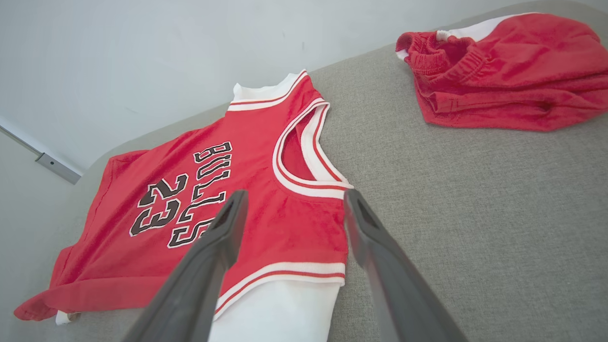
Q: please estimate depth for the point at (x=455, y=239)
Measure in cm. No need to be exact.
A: About 17 cm
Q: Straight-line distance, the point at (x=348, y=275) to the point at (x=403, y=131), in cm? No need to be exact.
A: About 15 cm
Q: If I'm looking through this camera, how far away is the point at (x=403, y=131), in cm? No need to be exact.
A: About 24 cm
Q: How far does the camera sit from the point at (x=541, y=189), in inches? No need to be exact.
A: About 7 in
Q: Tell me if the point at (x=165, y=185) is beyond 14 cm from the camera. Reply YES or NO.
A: YES
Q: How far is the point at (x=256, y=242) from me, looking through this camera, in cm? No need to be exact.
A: About 22 cm
